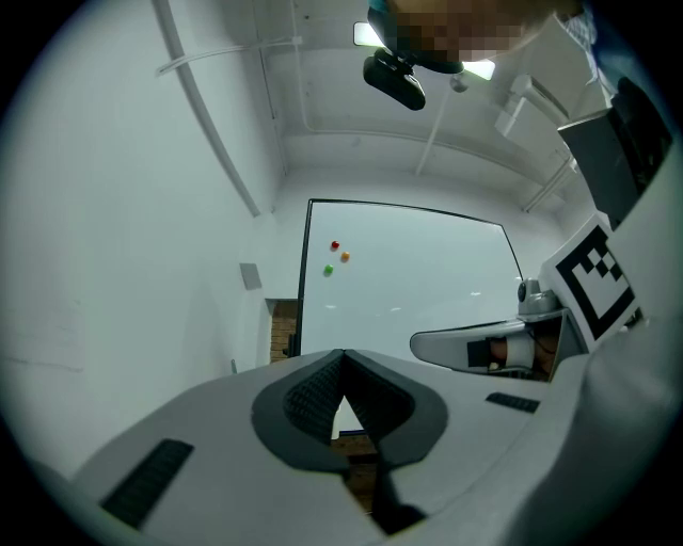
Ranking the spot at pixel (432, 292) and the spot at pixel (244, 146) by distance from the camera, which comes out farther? spot at pixel (244, 146)
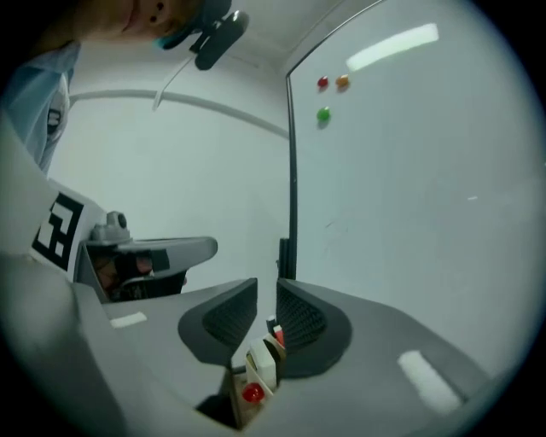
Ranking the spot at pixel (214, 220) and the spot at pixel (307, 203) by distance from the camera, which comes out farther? spot at pixel (214, 220)
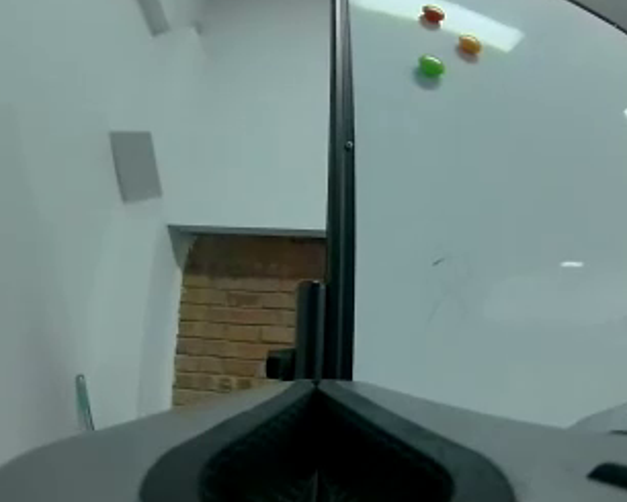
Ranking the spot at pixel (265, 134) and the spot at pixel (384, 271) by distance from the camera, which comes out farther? spot at pixel (265, 134)
